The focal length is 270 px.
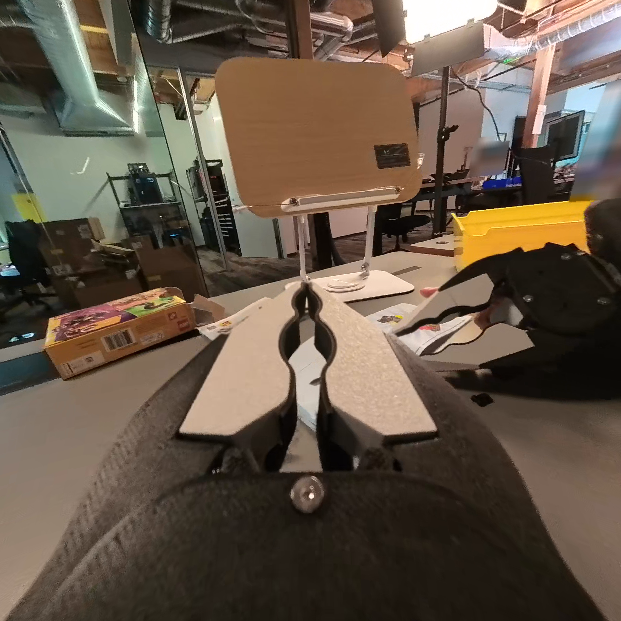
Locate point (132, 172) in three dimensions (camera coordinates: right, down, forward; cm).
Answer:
(-221.3, -171.2, 333.1)

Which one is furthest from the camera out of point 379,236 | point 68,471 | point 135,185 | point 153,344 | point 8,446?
point 135,185

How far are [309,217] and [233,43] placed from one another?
2329 mm

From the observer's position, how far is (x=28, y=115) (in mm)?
3946

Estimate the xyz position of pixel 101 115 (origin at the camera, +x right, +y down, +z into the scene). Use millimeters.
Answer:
(-3227, -3013, 4156)

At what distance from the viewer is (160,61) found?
2929 millimetres

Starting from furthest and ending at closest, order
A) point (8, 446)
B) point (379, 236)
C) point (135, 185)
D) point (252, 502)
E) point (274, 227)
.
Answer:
point (274, 227)
point (135, 185)
point (379, 236)
point (8, 446)
point (252, 502)

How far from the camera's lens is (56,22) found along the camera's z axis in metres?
2.74

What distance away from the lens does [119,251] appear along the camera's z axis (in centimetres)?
236.5

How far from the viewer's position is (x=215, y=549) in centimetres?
4.3

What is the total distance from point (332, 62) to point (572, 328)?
0.51m

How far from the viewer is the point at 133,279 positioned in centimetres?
243.2

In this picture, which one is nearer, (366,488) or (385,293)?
(366,488)

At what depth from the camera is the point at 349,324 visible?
0.332 ft

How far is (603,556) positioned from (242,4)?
3.71 metres

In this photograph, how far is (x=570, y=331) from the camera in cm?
19.2

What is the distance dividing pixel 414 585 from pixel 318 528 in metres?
0.02

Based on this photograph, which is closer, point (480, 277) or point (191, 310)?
point (480, 277)

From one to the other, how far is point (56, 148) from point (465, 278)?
6134mm

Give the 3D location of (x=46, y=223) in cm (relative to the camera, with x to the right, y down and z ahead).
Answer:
(-290.1, -95.4, 295.0)

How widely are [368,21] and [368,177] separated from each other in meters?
4.32

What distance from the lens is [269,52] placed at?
349.3 centimetres

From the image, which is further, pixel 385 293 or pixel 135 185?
pixel 135 185
